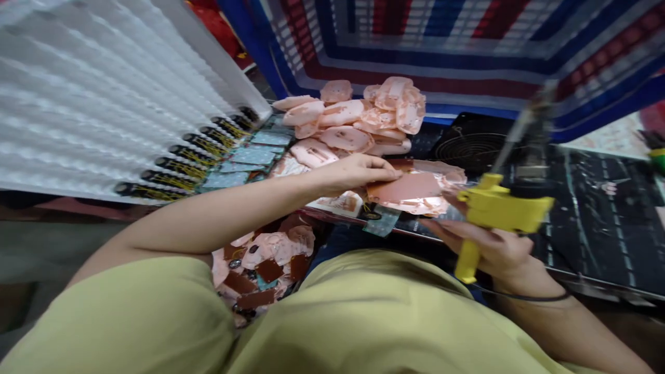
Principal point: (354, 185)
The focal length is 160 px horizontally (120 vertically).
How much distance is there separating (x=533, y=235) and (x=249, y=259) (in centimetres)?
62.5

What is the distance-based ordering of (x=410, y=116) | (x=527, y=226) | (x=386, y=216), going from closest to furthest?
(x=527, y=226)
(x=386, y=216)
(x=410, y=116)

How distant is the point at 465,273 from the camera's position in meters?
0.17

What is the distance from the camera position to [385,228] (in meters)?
0.28

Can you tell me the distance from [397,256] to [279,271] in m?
0.33

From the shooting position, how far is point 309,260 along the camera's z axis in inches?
19.24

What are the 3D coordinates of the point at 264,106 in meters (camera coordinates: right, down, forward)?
(-0.211, -0.245, 0.386)

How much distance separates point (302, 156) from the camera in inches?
13.66

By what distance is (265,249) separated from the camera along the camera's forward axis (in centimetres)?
44.5

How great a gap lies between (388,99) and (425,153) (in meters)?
0.17

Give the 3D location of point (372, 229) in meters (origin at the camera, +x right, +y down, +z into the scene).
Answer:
(0.031, 0.097, 0.283)

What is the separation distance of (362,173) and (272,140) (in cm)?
25.8

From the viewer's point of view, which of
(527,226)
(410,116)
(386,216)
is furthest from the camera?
(410,116)

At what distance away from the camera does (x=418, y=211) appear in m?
0.26

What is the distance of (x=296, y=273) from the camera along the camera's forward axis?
1.503 feet

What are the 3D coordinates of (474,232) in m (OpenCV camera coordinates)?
(0.095, 0.048, 0.131)

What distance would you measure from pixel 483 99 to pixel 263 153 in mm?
511

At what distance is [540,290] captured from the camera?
0.17 meters

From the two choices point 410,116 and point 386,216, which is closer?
point 386,216

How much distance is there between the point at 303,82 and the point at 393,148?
0.36m

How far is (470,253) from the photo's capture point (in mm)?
157
